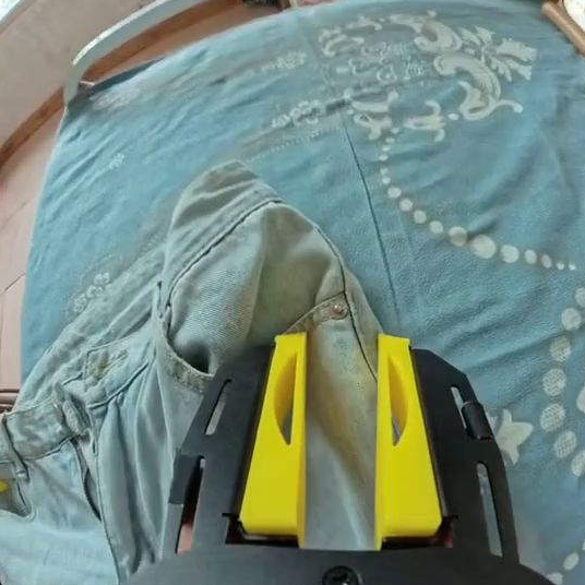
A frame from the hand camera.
How far does the camera sit from the point at [393, 319]? Tell me briefly.
Answer:
In camera coordinates, the point at [393, 319] has a depth of 203 mm.
Estimate how far from the lens the point at [143, 198] is. Tell me briefly.
Answer:
Relative to the camera, the point at [143, 198] sits at a depth of 360 mm.
Is the point at [147, 211] more in the foreground than the point at [327, 227]?
Answer:
nope
From the point at [327, 227], how far is the point at [393, 319]? Tell me briefly.
Answer:
The point at [327, 227] and the point at [393, 319] sit about 93 mm from each other.
Please report the distance between the lens and the point at [145, 126]. Tell me briefly.
Answer:
Looking through the camera, the point at [145, 126] is about 434 mm away.
I'm wondering how far the point at [145, 126] is from the point at [147, 211]. Tell me briefly.
Answer:
distance from the point at [147, 211] to the point at [145, 126] is roughly 199 mm
